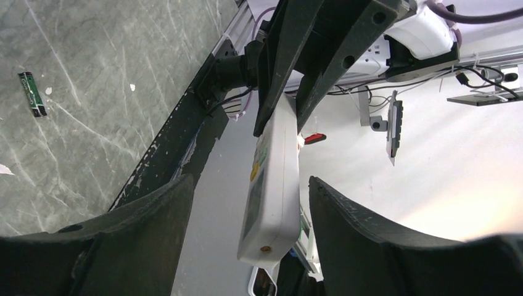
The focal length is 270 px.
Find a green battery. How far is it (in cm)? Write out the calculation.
Pixel: (26, 76)
Endpoints: (24, 72), (40, 116)
Span in pixels = sqrt((40 - 24)^2 + (116 - 72)^2) = 47 px
True span ≈ 4.2 cm
Depth = focal length * true span / span in pixels = 270 * 4.2 / 47 = 24.1 cm
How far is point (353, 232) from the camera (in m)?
0.076
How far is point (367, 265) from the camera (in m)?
0.065
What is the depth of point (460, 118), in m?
1.049
